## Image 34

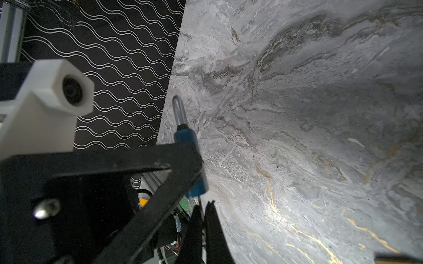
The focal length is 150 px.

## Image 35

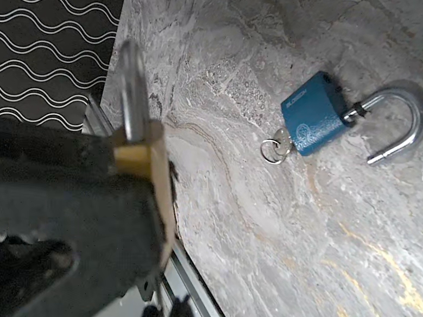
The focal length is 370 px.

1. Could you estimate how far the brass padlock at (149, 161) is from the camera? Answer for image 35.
Around 6.7 centimeters.
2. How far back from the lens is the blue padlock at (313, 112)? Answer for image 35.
Around 22.5 centimeters.
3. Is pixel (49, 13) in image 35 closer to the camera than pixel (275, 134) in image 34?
No.
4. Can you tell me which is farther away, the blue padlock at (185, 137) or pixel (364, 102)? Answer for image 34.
Pixel (364, 102).
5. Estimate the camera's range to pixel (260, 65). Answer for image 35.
Around 28.7 centimeters.
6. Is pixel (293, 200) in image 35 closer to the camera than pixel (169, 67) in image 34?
Yes.
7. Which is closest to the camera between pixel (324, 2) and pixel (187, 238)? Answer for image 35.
Pixel (324, 2).
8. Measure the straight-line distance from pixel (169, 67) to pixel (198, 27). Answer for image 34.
Around 21.6 centimeters.
